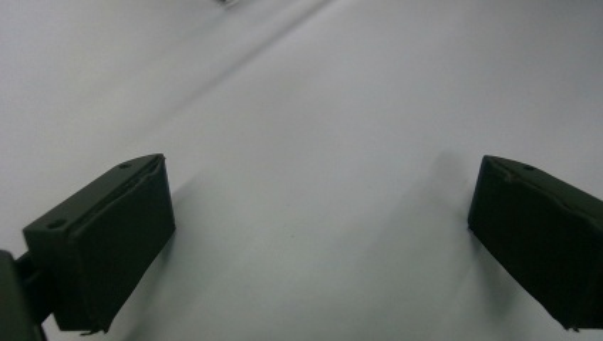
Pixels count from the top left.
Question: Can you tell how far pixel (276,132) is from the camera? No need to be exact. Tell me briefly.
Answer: 11 centimetres.

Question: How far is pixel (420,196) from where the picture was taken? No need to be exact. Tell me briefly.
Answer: Around 10 centimetres.

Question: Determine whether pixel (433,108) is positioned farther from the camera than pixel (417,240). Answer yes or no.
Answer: yes

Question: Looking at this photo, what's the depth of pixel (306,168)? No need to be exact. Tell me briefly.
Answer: 10 centimetres from the camera.

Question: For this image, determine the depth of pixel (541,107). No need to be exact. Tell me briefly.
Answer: That's 12 centimetres.

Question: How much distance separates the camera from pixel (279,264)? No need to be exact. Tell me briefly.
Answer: It's 9 centimetres away.

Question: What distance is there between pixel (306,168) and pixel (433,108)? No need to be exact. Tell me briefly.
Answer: It's about 5 centimetres.

